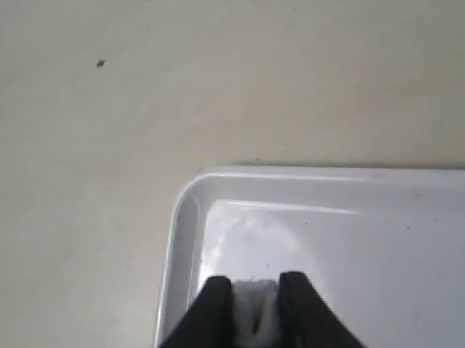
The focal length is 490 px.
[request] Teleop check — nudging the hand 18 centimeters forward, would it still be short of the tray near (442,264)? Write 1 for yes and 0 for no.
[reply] 0
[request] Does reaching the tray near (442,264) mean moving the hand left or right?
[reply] Hmm, right.
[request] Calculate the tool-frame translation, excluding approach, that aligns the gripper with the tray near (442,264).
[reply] It's 7.6 centimeters right and 2.7 centimeters down.
